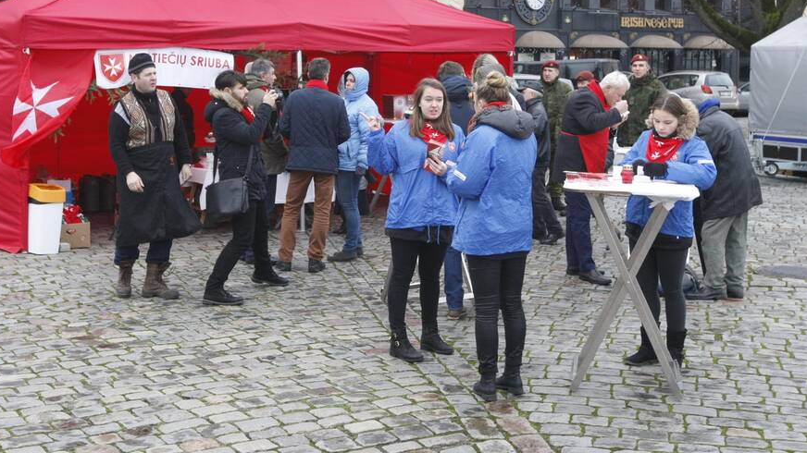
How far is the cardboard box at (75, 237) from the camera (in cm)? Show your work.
Endpoints: (60, 235), (91, 235)
Physical span ≈ 29.0 cm
Apparent span = 91 - 60 = 31 px
Focal length ≈ 1080 px
Distance from the camera = focal length × physical span / apparent span = 1080 × 29.0 / 31 = 1010.3 cm
